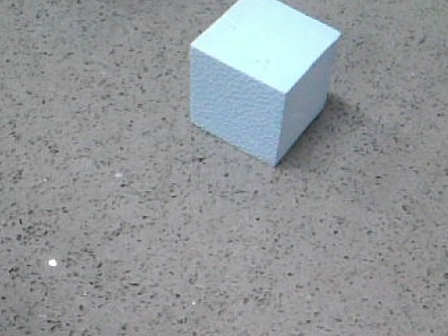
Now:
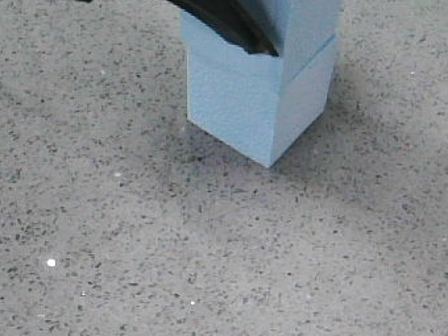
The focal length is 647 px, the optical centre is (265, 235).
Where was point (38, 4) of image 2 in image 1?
[40, 5]
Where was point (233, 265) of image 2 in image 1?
[234, 265]
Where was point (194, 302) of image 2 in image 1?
[195, 302]
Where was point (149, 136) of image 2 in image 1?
[150, 137]
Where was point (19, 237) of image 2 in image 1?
[20, 237]
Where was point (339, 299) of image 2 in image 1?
[339, 299]
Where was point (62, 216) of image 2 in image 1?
[63, 217]
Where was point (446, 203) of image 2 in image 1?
[445, 204]
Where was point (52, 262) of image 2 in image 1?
[53, 262]
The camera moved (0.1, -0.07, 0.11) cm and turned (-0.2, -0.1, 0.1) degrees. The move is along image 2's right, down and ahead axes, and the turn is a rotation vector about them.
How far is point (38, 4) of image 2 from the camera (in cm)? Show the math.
Same point in image 1: (40, 5)
Lens distortion: small
Without the rotation = (40, 5) rotated by (0.2, 0.1, -0.1) degrees = (41, 3)
Parallax in x = 41 - 38 = 3 px, too small to triangulate
Depth by eye ≈ 42.6 cm
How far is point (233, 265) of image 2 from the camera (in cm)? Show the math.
Same point in image 1: (234, 265)
Lens distortion: small
Without the rotation = (234, 265) rotated by (0.2, 0.1, -0.1) degrees = (235, 263)
Parallax in x = 235 - 233 = 2 px, too small to triangulate
Depth by eye ≈ 33.4 cm
